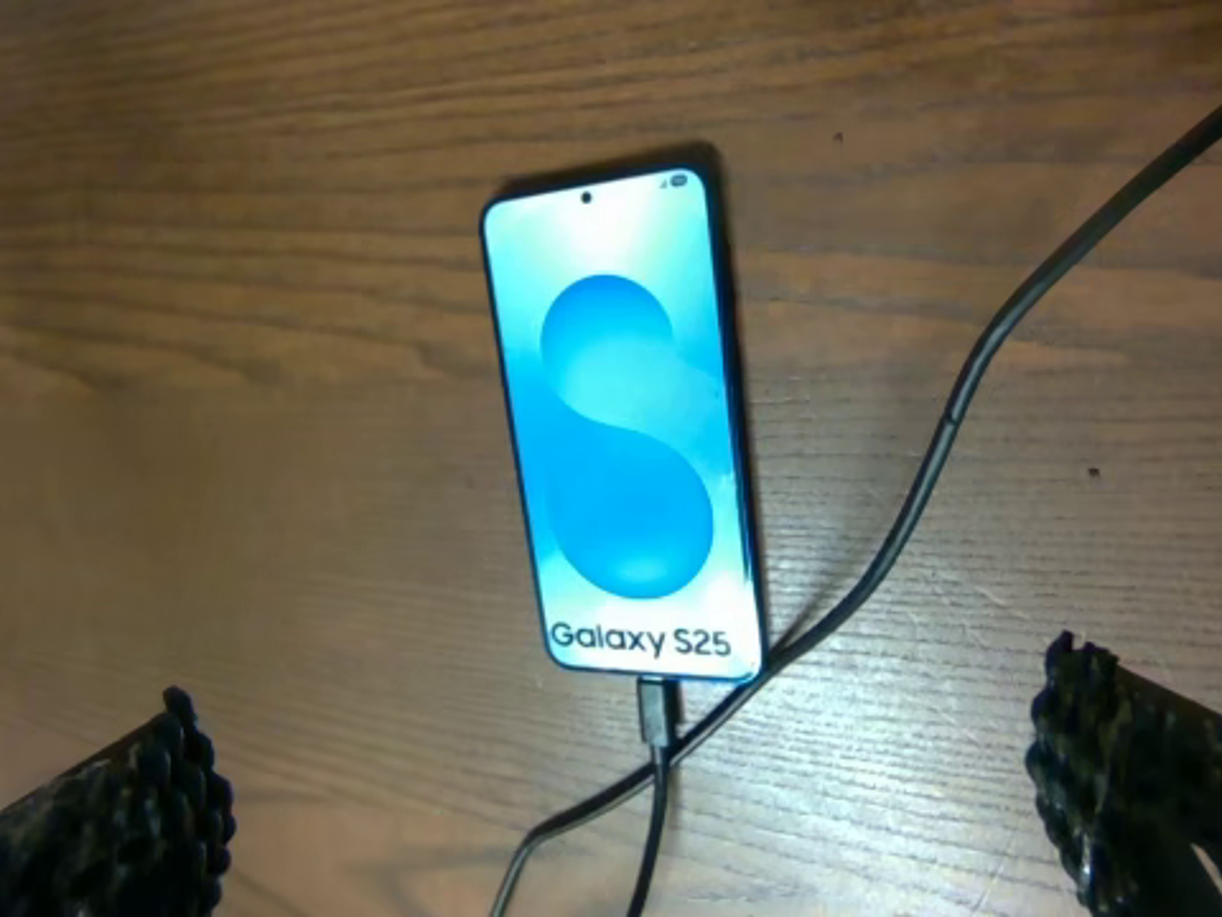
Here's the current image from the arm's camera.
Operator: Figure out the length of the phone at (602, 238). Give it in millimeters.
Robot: around 158 mm
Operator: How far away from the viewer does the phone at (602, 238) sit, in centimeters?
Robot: About 24.2 cm.
